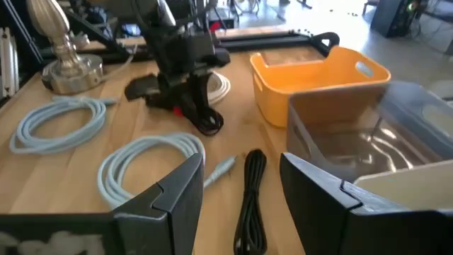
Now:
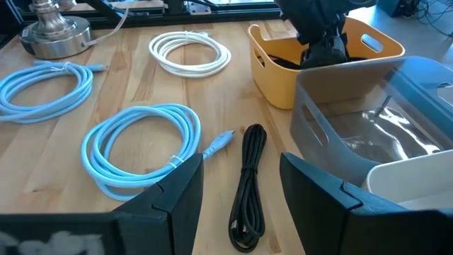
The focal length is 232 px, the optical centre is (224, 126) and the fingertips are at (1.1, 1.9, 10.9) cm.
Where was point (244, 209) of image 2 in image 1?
[247, 228]
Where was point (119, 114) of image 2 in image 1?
[131, 143]
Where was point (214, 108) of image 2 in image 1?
[217, 136]
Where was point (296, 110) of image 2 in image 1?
[289, 131]
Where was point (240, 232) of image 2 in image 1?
[244, 250]
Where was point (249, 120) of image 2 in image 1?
[250, 146]
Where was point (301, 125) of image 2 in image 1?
[295, 144]
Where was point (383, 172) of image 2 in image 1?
[370, 184]
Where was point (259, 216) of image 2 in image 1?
[261, 235]
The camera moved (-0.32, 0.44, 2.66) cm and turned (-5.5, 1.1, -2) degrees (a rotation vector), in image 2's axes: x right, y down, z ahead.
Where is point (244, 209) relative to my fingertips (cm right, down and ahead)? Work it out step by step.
Match in image 1: (247, 228)
Lens distortion: small
Without the rotation = (247, 228) rotated by (5.5, -1.1, 2) degrees = (239, 203)
Disparity in y = 203 − 209 = -6 px, too small to triangulate
Estimated depth ≈ 21.8 cm
Right of the camera = (x − centre x) × depth ÷ focal length = (244 − 224) × 21.8 ÷ 232 = 1.9 cm
Down from the camera = (y − centre y) × depth ÷ focal length = (209 − 126) × 21.8 ÷ 232 = 7.8 cm
Offset = (right, down, depth) − fingertips = (1.9, 7.8, 21.8) − (1.1, 1.9, 10.9) = (0.8, 5.9, 10.9) cm
Would closing now pinch that exact spot? no
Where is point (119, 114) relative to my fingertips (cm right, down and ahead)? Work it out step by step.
Match in image 1: (131, 143)
Lens distortion: small
Without the rotation = (131, 143) rotated by (5.5, -1.1, 2) degrees = (126, 117)
Disparity in x = 126 − 119 = 7 px, too small to triangulate
Estimated depth ≈ 30.5 cm
Right of the camera = (x − centre x) × depth ÷ focal length = (119 − 224) × 30.5 ÷ 232 = -13.8 cm
Down from the camera = (y − centre y) × depth ÷ focal length = (114 − 126) × 30.5 ÷ 232 = -1.6 cm
Offset = (right, down, depth) − fingertips = (-13.8, -1.6, 30.5) − (1.1, 1.9, 10.9) = (-14.9, -3.5, 19.6) cm
Would closing now pinch that exact spot? no
